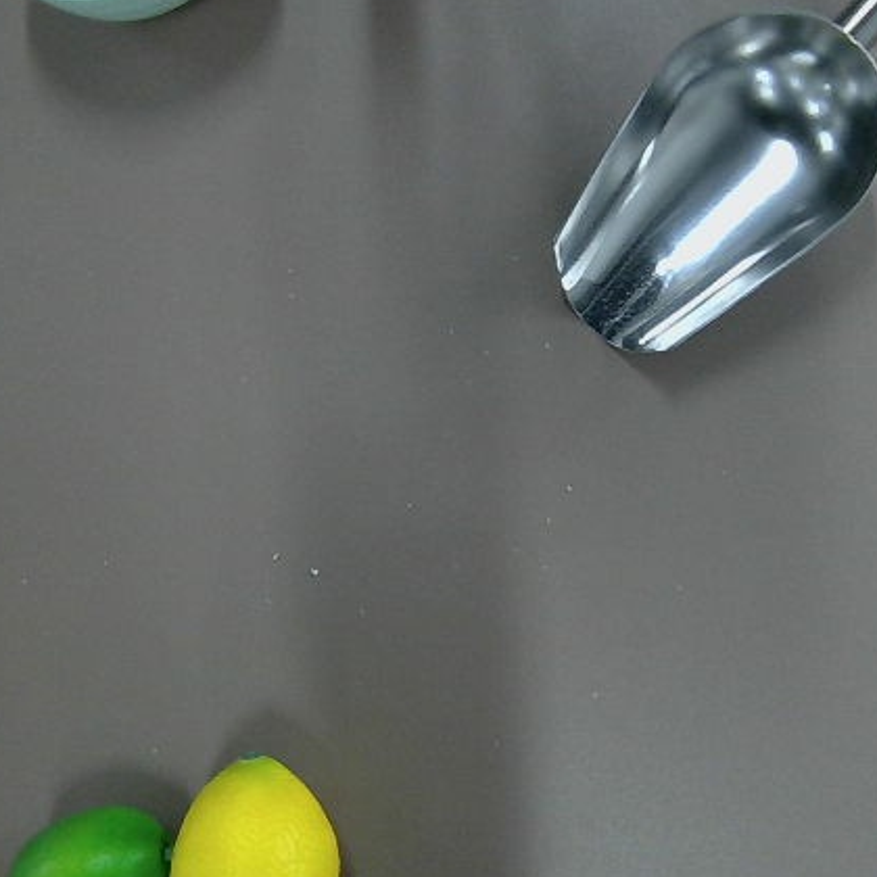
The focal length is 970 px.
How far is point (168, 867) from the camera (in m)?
0.40
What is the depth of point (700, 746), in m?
0.40
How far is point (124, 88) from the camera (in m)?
0.48
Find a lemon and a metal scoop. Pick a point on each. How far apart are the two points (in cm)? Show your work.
Lemon: at (255, 846), depth ≈ 36.6 cm
Metal scoop: at (748, 151), depth ≈ 40.3 cm
Difference across the image ≈ 33.8 cm
Depth difference = 40.3 − 36.6 = 3.7 cm
Straight-line distance = √(difference across the image² + depth difference²) = √(33.8² + 3.7²) = 34.0 cm
